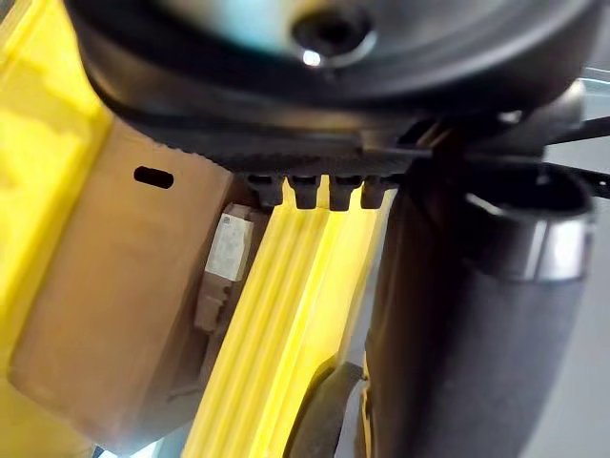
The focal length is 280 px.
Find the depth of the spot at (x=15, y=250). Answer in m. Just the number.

0.441

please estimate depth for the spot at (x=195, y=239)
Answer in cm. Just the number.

42.4

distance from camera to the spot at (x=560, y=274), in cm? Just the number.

4.0

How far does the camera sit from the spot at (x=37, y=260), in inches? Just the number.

18.5

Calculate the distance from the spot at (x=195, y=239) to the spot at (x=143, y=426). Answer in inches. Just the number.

11.1

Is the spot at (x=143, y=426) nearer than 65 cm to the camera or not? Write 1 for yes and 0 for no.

1

